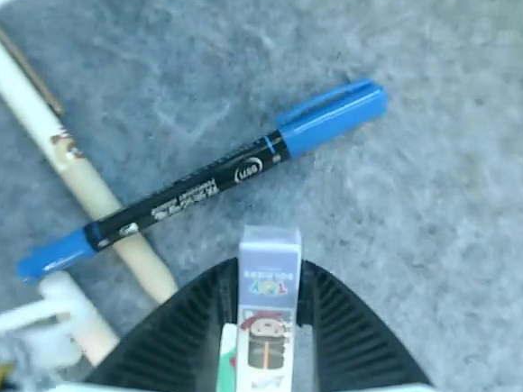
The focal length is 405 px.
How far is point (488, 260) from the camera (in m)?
0.16
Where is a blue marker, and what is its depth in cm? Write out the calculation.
Location: (210, 180)
Endpoints: (17, 268), (382, 88)
Apparent size = √((382 - 17)² + (268 - 88)²) = 407 px
Actual size ≈ 15.0 cm
Depth = focal length × actual size / apparent size = 405 × 15.0 / 407 = 14.9 cm
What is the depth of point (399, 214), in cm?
16.1
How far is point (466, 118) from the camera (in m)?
0.16
